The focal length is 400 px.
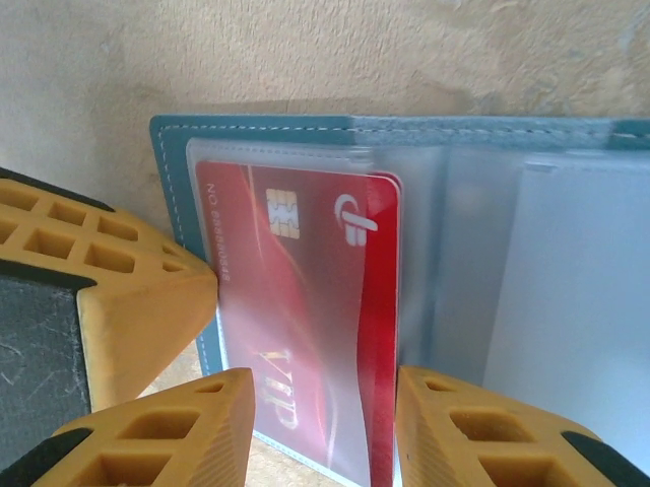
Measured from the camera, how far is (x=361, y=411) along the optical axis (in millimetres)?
103

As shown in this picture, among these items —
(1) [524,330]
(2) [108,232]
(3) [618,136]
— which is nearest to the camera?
(3) [618,136]

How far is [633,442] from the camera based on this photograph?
8.3 cm

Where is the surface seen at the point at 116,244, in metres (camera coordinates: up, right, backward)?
(-0.001, -0.051, -0.098)

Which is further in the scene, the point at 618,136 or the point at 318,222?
the point at 318,222

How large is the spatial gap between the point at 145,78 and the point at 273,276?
0.060m

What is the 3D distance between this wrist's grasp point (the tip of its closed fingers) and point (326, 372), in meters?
0.010

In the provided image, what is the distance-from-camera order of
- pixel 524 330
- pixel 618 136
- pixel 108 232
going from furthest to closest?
pixel 108 232 > pixel 524 330 > pixel 618 136

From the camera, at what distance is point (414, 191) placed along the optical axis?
79 mm

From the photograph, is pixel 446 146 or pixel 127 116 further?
pixel 127 116

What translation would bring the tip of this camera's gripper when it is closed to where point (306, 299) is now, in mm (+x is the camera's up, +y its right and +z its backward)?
(20, -5, -4)

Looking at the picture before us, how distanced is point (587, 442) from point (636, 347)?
1.09 inches

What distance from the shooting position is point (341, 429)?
10.9cm

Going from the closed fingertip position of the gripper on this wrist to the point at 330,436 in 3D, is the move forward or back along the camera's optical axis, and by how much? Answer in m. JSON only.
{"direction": "forward", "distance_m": 0.020}

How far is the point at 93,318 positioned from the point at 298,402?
62 millimetres

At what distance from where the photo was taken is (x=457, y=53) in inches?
2.73

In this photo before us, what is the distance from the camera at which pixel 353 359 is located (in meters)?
0.097

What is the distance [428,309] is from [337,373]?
0.029m

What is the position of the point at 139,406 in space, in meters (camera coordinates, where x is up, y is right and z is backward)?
(-0.030, -0.033, -0.072)

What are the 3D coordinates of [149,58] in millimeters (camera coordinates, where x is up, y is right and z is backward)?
(45, -43, -99)

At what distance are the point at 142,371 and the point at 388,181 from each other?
0.070 m

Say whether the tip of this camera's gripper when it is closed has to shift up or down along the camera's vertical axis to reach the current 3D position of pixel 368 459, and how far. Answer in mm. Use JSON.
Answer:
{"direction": "down", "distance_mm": 26}

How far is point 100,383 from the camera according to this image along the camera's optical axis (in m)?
0.084

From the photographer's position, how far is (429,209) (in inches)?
3.18

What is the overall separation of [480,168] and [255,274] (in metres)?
0.060

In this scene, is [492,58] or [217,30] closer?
[492,58]

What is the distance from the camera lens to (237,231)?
0.334 feet
